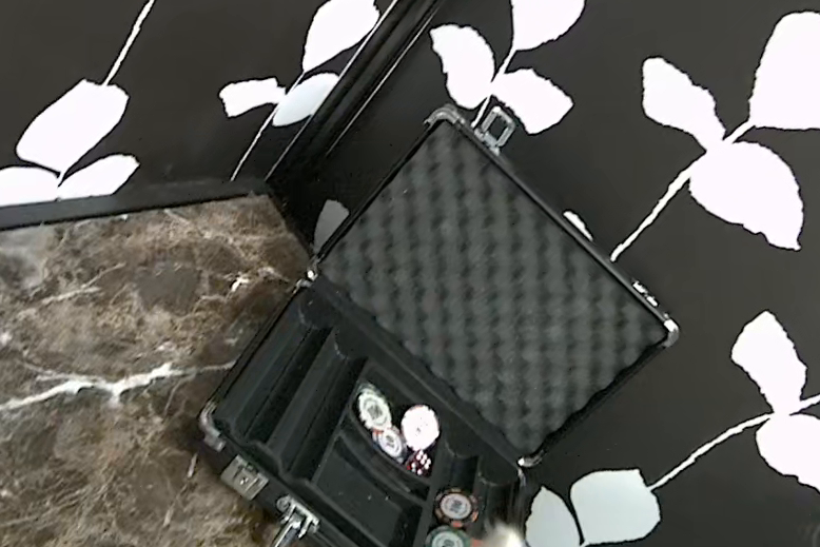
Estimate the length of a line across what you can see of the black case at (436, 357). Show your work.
Physical span ≈ 34.1 cm
Edges: (284, 527), (562, 217)
Span in pixels = sqrt((562 - 284)^2 + (527 - 217)^2) = 416 px
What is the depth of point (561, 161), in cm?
72.7
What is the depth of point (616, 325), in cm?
67.9
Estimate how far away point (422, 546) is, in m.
0.60
